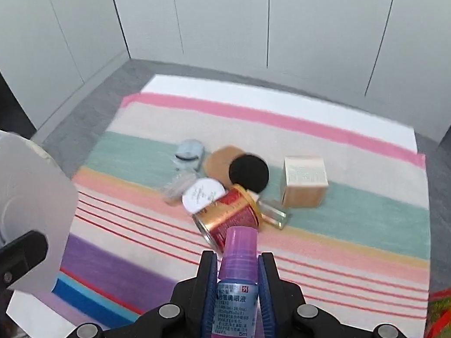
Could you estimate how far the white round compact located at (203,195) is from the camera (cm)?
around 34.3 cm
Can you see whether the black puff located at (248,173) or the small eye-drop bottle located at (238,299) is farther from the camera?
the black puff
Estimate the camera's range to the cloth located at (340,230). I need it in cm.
around 32.4 cm
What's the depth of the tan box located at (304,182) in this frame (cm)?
around 30.5 cm
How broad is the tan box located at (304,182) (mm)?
around 53 mm
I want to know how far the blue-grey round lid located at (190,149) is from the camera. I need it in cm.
around 38.8 cm
